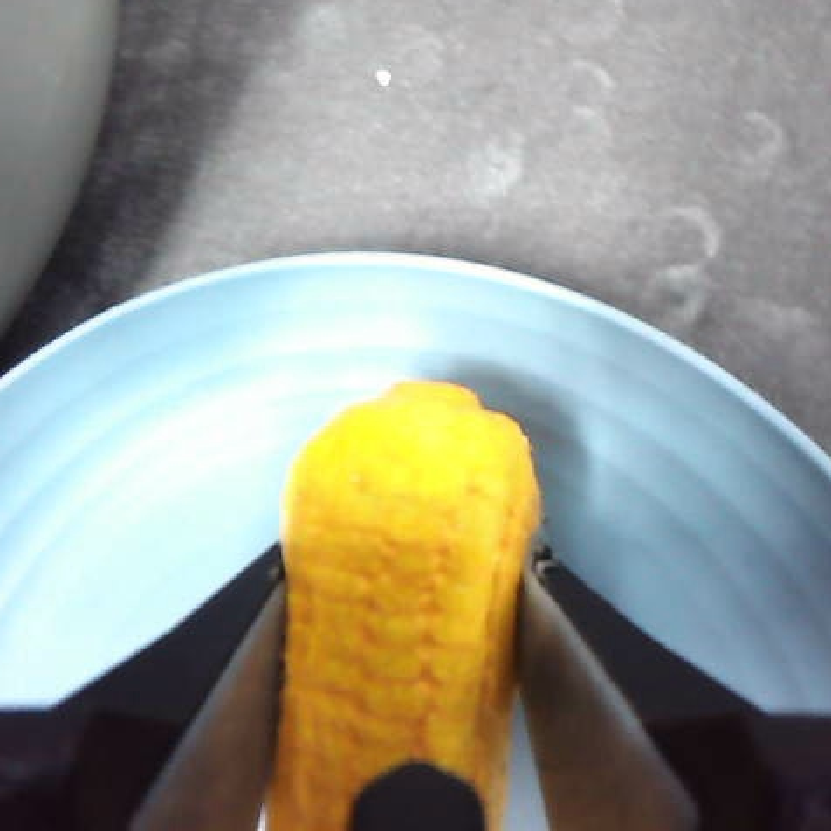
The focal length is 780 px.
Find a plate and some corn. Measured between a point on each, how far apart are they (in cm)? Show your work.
Plate: pixel (89, 500), depth ~ 15.5 cm
Corn: pixel (412, 498), depth ~ 10.7 cm
Difference across the image ~ 6.3 cm
Depth difference = 15.5 - 10.7 = 4.8 cm
Total distance = sqrt(difference across the image**2 + depth difference**2) = sqrt(6.3**2 + 4.8**2) = 7.9 cm
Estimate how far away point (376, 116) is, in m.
0.171
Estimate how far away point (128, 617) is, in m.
0.153
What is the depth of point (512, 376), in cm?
13.8
